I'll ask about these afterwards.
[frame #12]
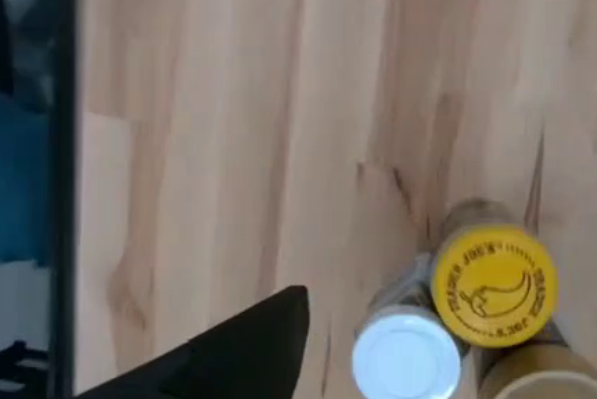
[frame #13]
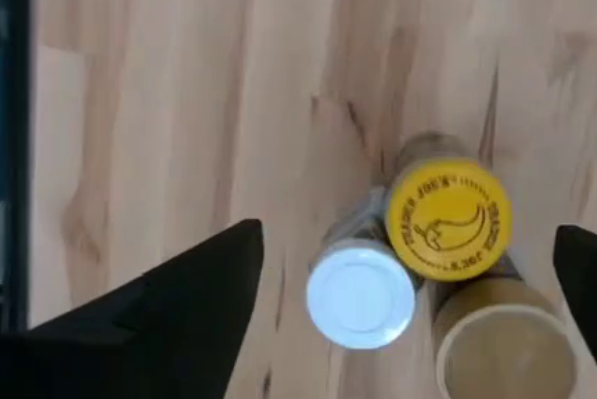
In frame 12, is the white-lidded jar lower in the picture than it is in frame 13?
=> yes
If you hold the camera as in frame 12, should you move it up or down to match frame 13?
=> down
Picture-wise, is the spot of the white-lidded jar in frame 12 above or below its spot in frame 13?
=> below
